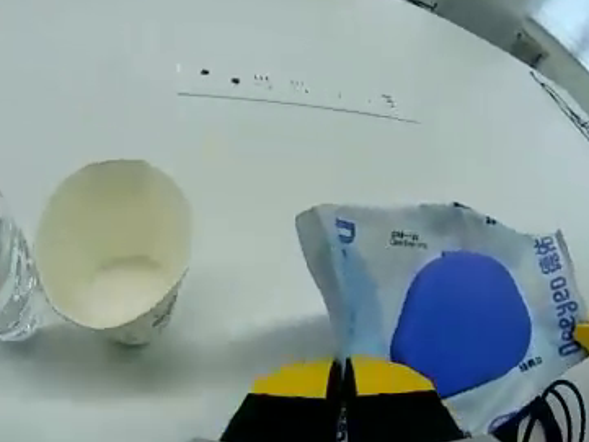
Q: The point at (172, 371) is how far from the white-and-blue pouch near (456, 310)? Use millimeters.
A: 152
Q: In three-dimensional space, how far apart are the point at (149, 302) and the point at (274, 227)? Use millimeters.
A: 104
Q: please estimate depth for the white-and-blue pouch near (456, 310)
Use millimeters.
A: 147
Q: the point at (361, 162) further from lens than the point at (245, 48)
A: nope
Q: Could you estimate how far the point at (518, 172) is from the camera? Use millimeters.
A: 444
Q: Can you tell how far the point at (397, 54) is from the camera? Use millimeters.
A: 523
